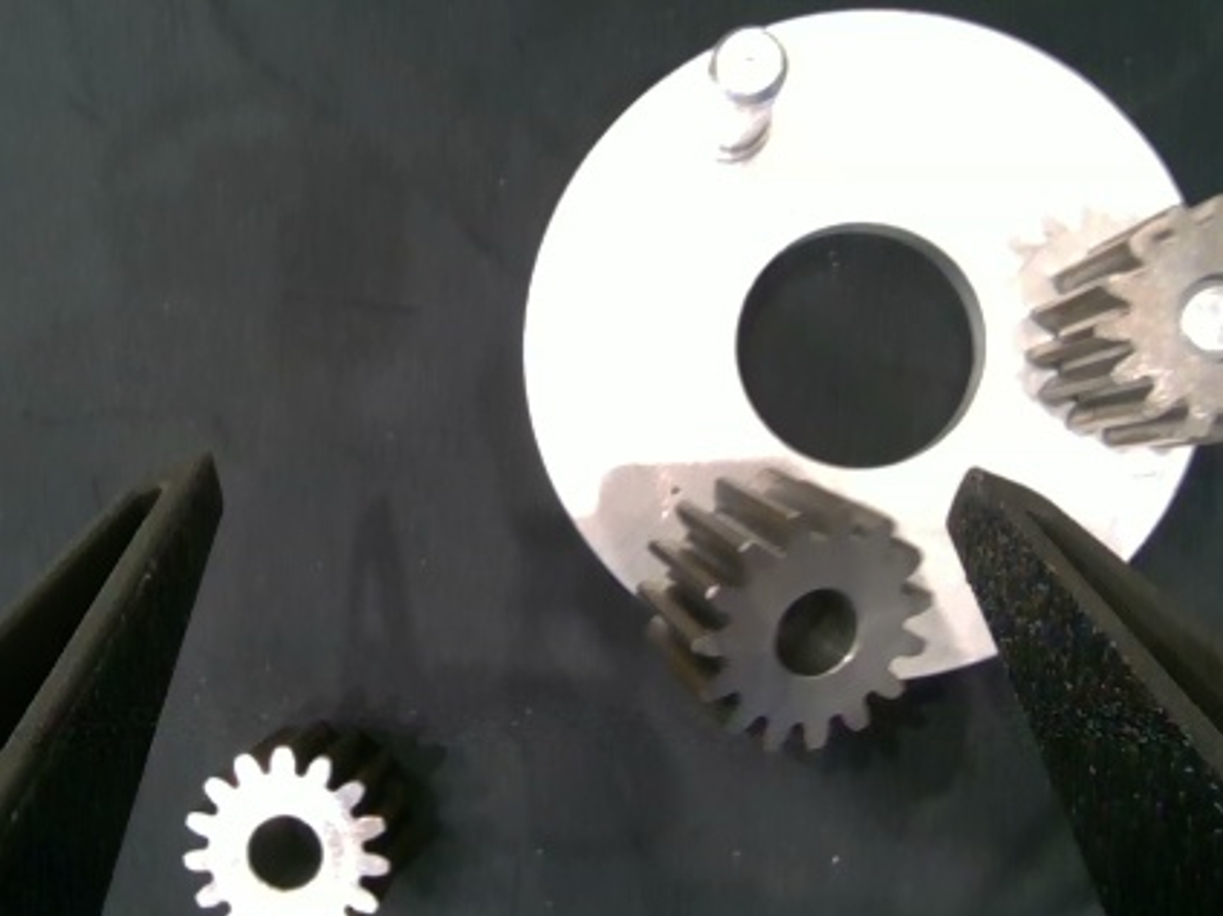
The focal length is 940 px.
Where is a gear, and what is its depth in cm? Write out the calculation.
Pixel: (787, 602)
Endpoints: (652, 551), (890, 661)
Size in pixels = √((890 - 652)² + (661 - 551)²) = 262 px
Physical size ≈ 4.4 cm
Distance = focal length × physical size / size in pixels = 940 × 4.4 / 262 = 15.8 cm
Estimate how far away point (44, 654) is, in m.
0.09
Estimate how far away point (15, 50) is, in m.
0.21
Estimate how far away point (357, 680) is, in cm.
20.8
